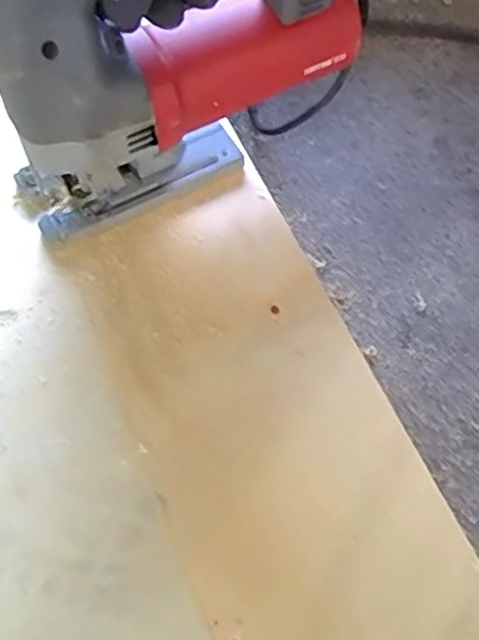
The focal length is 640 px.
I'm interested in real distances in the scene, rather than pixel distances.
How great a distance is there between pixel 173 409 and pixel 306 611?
0.132m

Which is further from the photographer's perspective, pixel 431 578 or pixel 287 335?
pixel 287 335

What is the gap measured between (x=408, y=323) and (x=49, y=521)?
0.310 meters

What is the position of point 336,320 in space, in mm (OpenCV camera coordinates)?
(64, 0, 422)

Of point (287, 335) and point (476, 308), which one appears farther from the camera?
point (476, 308)

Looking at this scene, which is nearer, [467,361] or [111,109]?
[111,109]

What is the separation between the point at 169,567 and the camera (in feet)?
1.160

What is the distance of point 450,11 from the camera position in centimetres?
67.5

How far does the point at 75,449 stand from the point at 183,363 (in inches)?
3.18

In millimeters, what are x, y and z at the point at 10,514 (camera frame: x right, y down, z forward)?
(-127, 107, 363)

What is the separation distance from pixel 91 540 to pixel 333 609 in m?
0.135

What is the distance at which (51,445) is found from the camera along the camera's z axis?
381mm

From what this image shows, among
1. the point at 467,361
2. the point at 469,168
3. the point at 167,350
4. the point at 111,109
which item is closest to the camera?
the point at 111,109

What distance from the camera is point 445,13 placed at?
675mm

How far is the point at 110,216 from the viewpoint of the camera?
1.453 ft

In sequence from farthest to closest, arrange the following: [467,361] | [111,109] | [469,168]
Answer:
[469,168], [467,361], [111,109]

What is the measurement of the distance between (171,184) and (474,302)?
268mm

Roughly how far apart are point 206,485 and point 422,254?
0.292m

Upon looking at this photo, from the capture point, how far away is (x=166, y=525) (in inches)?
14.27

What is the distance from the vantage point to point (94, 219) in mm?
441

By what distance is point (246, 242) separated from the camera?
0.450 metres

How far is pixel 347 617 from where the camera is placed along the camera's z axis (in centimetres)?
34.7

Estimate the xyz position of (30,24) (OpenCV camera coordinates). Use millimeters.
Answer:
(-101, -142, 301)
